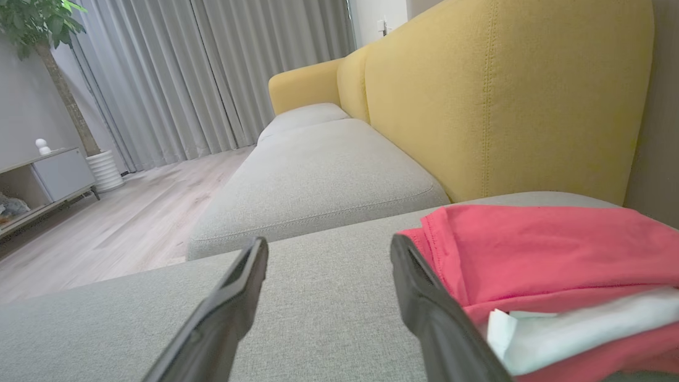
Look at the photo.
Given 100 cm, is the yellow backrest at pixel (497, 97) nearer the camera than that?
yep
How far is it from the yellow backrest at pixel (497, 97) over to the spot at pixel (263, 95), in cm?
My estimate is 330.4 cm.
What's the distance to the spot at pixel (460, 237) from the camera position, in cm?
22.9 cm from the camera.
